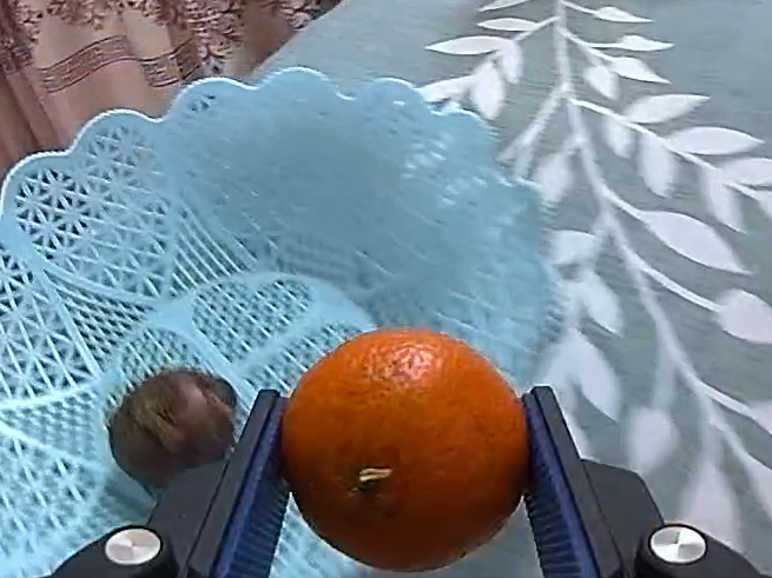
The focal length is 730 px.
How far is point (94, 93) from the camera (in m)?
1.201
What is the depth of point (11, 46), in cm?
126.6
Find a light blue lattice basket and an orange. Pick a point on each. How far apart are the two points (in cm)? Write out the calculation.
Light blue lattice basket: at (237, 236), depth ≈ 28.4 cm
Orange: at (401, 432), depth ≈ 9.7 cm
Gap in the image plane ≈ 7.1 cm
Depth gap = 28.4 - 9.7 = 18.7 cm
Total distance = √(gap in the image plane² + depth gap²) = √(7.1² + 18.7²) = 20.0 cm
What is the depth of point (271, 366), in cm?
23.9
